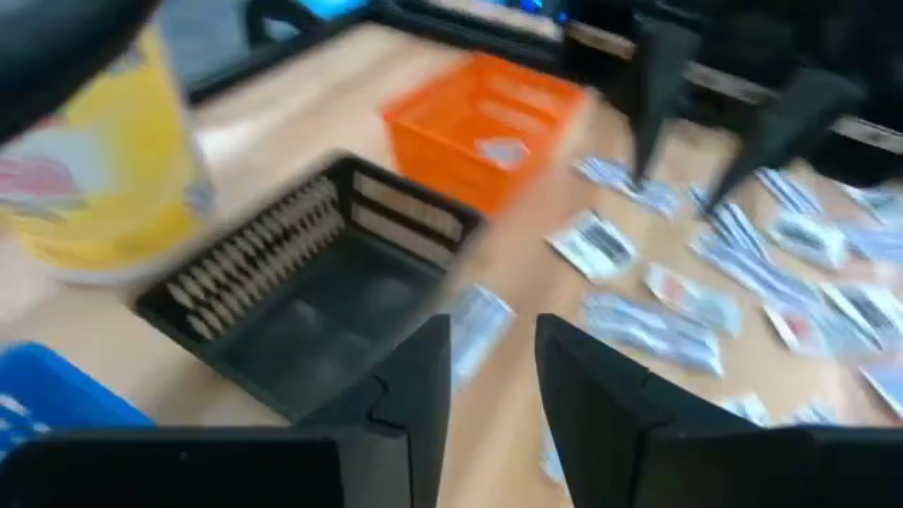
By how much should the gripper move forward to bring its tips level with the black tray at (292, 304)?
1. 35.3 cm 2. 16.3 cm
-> 2
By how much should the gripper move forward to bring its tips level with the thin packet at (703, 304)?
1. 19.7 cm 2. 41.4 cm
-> 1
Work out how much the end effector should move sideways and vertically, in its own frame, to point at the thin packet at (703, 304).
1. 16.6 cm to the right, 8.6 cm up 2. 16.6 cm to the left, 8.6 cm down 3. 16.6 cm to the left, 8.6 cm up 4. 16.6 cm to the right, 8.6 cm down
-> 4
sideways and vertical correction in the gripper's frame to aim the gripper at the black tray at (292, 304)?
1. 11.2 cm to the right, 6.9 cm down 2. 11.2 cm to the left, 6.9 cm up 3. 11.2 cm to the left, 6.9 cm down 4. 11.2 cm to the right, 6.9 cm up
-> 3
